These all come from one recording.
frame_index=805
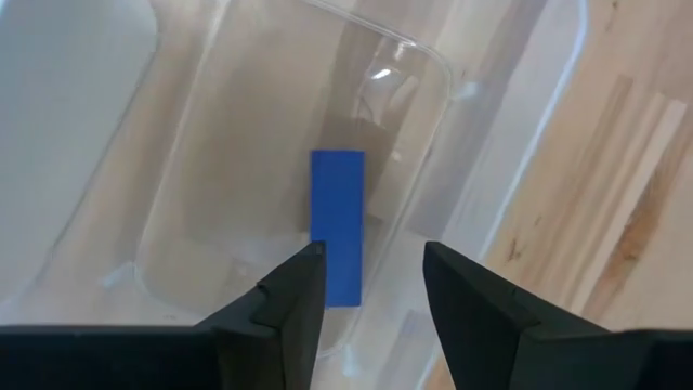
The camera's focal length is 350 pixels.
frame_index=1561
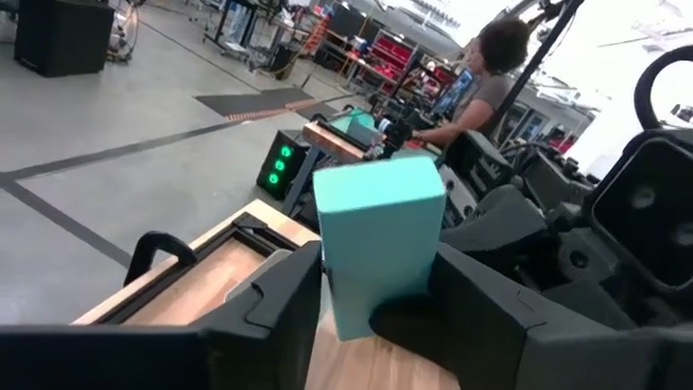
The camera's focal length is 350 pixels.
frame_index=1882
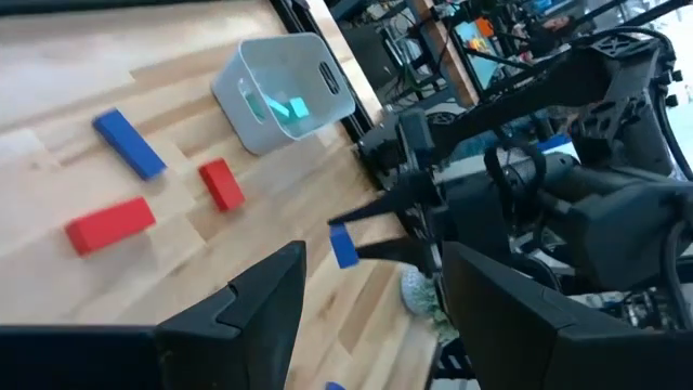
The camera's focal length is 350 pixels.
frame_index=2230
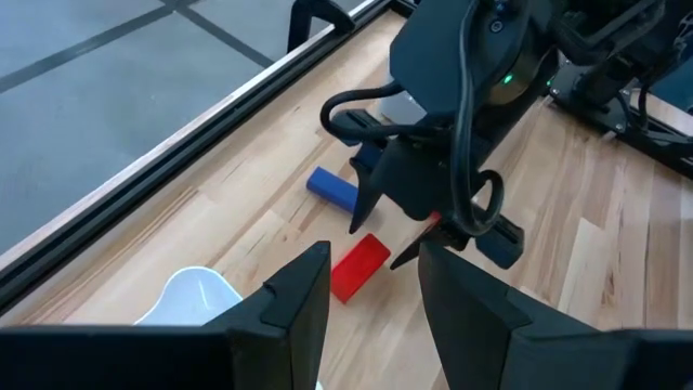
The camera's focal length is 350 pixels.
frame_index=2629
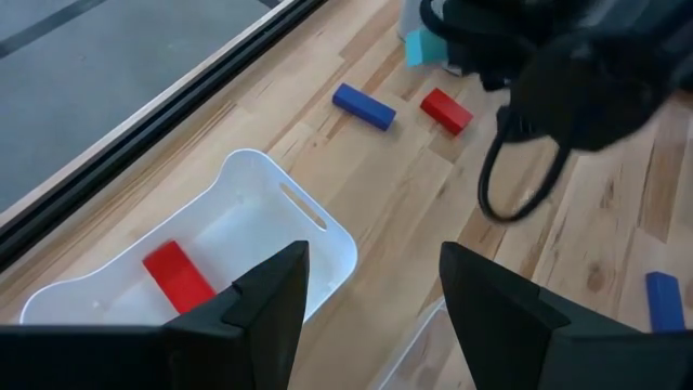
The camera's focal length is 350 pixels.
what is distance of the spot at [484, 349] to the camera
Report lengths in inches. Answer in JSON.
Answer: {"result_in": 3.2}
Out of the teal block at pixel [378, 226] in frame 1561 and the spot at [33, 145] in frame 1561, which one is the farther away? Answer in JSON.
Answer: {"result": "spot at [33, 145] in frame 1561"}
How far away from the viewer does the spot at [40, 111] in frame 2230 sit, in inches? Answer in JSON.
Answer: {"result_in": 53.9}
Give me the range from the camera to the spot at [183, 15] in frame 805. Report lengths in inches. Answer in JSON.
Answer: {"result_in": 6.6}
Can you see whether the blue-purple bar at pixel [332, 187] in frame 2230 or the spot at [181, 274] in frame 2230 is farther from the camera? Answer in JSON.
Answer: {"result": "blue-purple bar at pixel [332, 187] in frame 2230"}
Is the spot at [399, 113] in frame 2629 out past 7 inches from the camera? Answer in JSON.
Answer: {"result": true}
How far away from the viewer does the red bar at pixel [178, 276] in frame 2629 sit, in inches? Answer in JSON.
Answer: {"result_in": 11.4}
